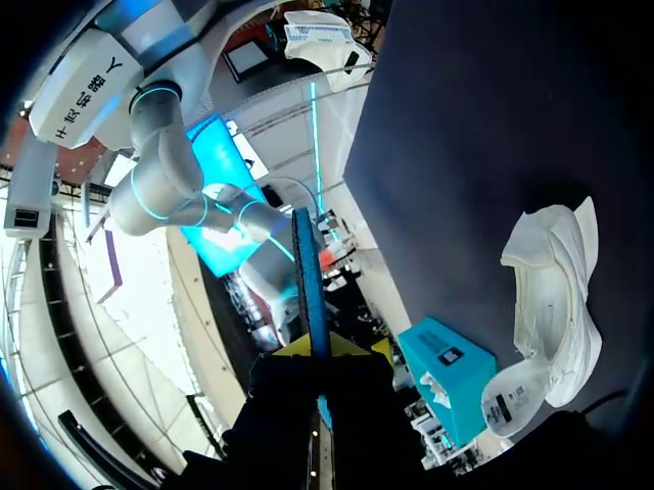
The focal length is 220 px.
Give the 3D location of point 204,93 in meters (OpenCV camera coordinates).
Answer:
(-0.309, -0.404, 0.382)

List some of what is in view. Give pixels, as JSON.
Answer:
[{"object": "insole", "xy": [308, 277]}]

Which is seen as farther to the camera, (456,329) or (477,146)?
(456,329)

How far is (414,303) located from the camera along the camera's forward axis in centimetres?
79.5

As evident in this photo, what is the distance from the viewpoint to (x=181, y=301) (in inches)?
198.77

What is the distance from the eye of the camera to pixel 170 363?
408.1 cm

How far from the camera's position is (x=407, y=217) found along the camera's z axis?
538 mm

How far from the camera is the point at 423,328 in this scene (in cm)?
62.8

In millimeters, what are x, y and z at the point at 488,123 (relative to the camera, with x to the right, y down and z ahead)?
(194, -150, 166)

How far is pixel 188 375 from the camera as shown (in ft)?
14.89

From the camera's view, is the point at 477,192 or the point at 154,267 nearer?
the point at 477,192

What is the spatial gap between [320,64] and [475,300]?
1481mm

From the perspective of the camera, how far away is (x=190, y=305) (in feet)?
16.72

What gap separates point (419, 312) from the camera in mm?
774

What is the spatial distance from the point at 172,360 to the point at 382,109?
660.2cm

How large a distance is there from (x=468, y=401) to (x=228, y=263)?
1.63 m

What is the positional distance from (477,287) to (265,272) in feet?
1.36

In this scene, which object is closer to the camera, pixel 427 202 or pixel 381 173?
pixel 427 202
